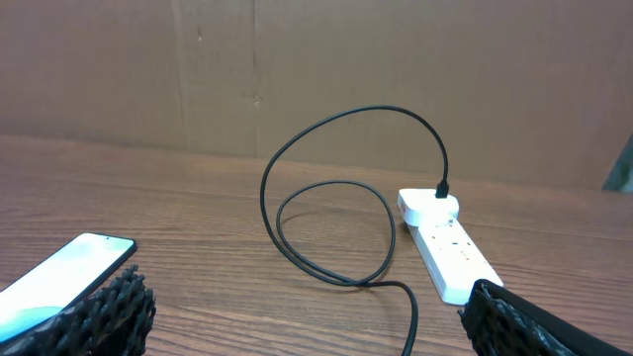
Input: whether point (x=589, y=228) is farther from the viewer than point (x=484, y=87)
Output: no
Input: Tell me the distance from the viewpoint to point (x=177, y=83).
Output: 0.603 metres
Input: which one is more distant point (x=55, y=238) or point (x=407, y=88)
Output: point (x=407, y=88)
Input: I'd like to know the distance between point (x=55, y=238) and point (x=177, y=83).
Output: 0.336 metres
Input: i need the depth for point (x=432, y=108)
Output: 0.568 metres
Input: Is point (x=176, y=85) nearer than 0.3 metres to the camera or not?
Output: no
